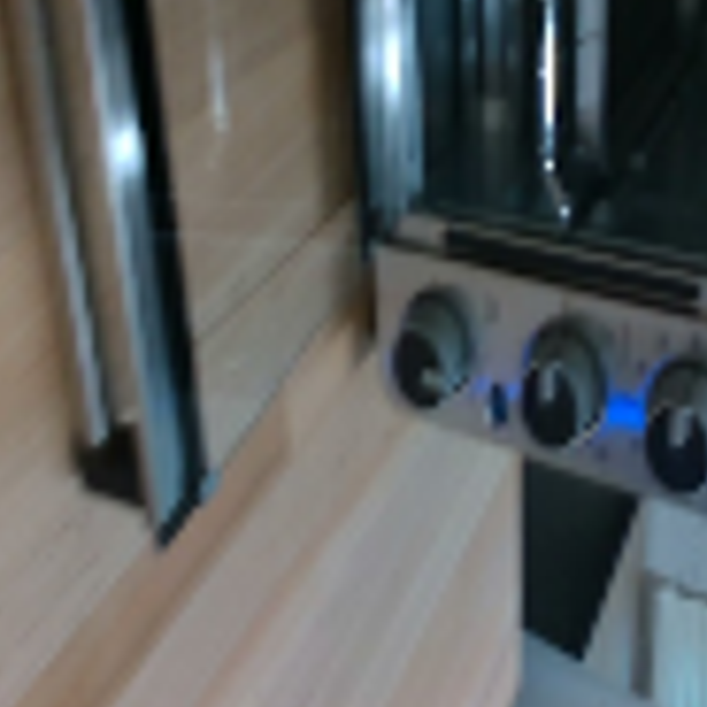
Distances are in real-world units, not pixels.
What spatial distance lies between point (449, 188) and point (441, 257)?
37mm

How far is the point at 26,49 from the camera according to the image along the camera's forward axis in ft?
0.944

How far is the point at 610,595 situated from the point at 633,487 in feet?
2.227

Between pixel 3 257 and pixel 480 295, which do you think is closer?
pixel 3 257

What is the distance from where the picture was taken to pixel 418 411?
46.3 centimetres

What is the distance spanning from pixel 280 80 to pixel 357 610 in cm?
23.6

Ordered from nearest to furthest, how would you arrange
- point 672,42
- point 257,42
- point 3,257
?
point 3,257 → point 257,42 → point 672,42

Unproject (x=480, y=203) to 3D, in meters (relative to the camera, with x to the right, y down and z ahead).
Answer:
(0.062, -0.055, 0.463)

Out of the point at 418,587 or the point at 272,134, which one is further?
the point at 418,587

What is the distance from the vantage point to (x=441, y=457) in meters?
0.617

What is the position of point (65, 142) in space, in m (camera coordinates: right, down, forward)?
(-0.087, -0.048, 0.297)

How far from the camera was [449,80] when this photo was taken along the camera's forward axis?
51.0cm

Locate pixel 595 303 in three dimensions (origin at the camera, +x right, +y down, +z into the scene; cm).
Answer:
(10.8, -1.7, 41.8)

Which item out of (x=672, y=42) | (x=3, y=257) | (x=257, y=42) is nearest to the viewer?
(x=3, y=257)

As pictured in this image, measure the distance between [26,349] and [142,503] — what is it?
54mm

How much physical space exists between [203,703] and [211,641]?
0.067 ft

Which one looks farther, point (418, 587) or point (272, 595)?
point (418, 587)

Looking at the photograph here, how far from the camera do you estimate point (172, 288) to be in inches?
12.57

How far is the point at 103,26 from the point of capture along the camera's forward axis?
0.922 feet

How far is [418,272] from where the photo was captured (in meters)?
0.459

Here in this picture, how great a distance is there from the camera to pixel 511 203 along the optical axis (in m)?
0.459

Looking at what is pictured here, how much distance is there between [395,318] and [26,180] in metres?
0.208

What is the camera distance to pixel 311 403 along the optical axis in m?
0.471
